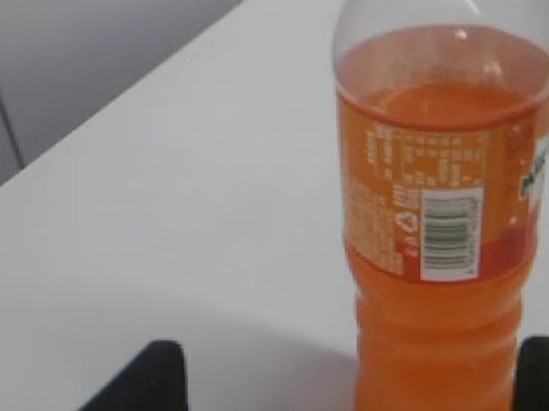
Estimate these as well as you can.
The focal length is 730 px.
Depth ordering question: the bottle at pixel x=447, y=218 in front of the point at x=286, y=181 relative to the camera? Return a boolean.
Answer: true
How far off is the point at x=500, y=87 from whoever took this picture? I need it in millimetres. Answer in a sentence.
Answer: Relative to the camera, the point at x=500, y=87 sits at a depth of 175 millimetres.
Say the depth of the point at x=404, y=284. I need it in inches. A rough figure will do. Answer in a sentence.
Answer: The z-distance from the camera to the point at x=404, y=284 is 8 inches.
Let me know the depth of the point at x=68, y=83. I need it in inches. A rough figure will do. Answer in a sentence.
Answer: The point at x=68, y=83 sits 22 inches from the camera.
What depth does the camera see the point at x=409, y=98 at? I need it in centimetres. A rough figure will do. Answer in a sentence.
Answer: The range from the camera to the point at x=409, y=98 is 18 centimetres.
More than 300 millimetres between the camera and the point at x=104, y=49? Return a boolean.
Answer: true
